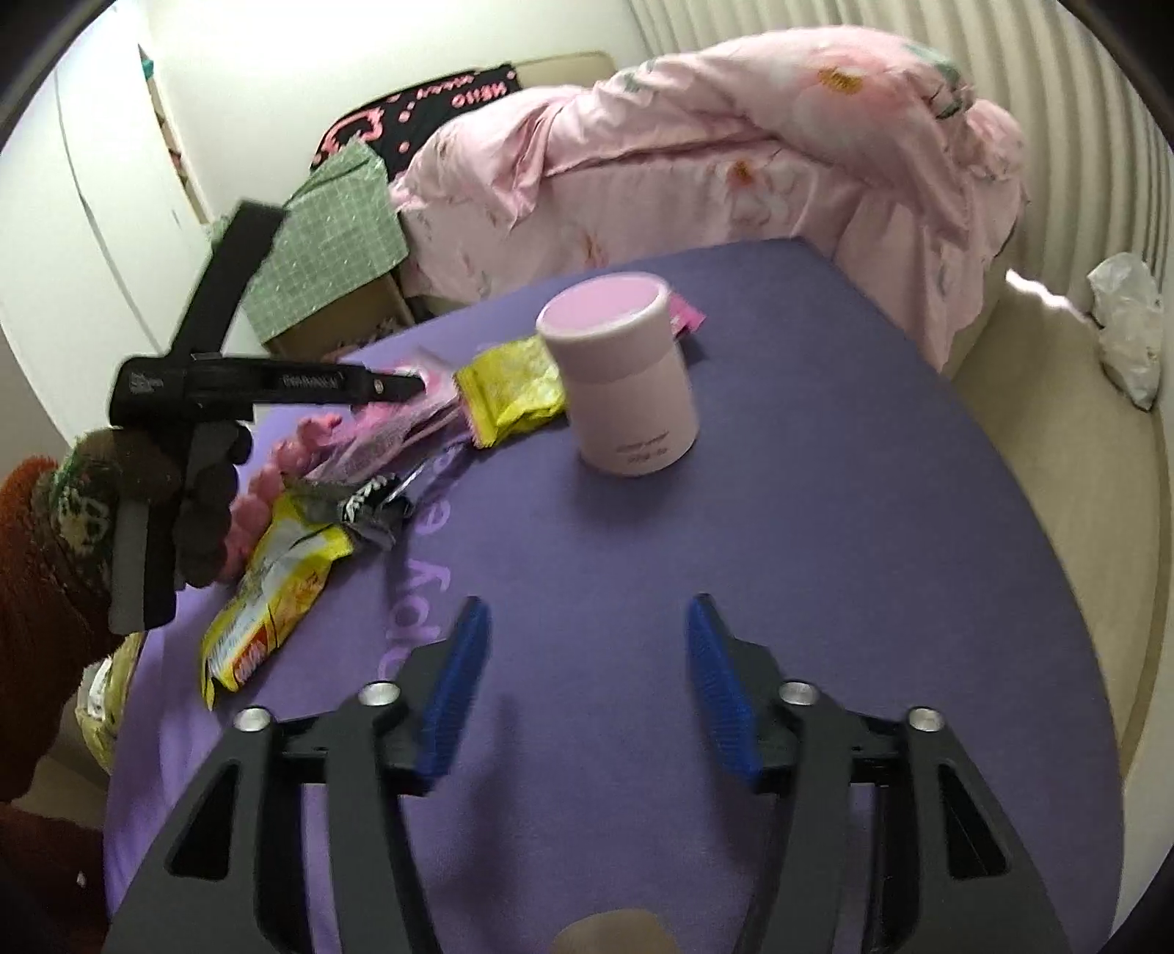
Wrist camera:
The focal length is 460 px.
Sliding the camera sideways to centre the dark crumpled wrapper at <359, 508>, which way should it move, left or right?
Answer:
left
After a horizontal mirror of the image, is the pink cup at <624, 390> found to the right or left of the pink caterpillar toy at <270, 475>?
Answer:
left
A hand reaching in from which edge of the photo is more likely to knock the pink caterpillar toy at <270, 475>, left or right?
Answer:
left
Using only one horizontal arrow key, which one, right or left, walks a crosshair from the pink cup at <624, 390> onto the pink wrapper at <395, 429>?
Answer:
left
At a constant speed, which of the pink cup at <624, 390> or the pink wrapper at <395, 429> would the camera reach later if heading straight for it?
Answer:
the pink wrapper
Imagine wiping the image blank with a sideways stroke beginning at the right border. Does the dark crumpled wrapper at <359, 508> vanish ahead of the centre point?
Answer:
no
